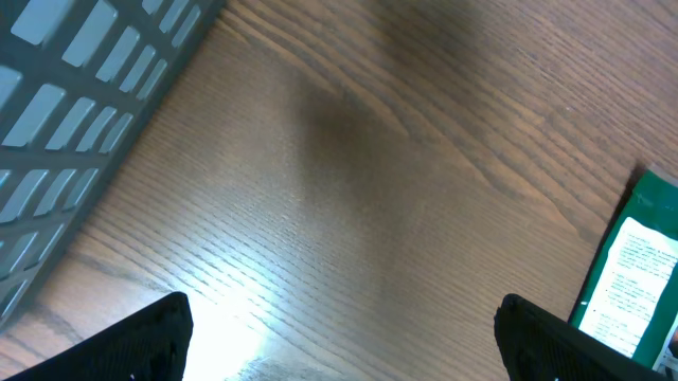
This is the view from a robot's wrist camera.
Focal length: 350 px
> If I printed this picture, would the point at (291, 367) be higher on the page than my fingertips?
no
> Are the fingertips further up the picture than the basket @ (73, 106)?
no
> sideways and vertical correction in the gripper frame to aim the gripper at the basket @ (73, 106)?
110mm to the left, 42mm up
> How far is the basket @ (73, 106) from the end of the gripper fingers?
137mm
